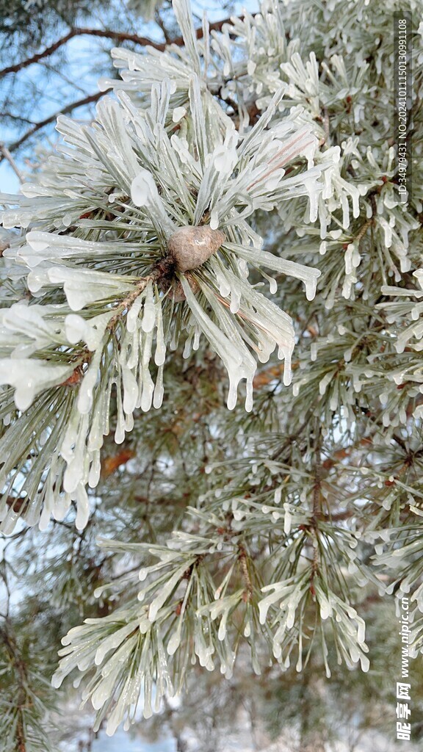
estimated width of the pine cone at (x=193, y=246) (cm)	1.6
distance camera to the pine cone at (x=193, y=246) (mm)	301
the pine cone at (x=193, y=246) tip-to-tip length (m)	0.023
